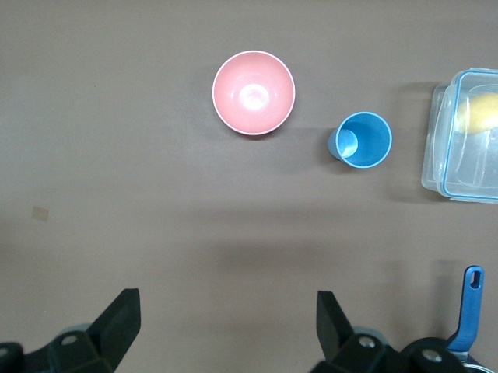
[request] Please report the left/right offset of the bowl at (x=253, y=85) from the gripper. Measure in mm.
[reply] right 18 millimeters
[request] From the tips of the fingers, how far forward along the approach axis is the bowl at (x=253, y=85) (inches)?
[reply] 15 inches
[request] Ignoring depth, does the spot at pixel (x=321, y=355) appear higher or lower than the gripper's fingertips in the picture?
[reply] lower
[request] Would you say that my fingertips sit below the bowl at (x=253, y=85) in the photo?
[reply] yes
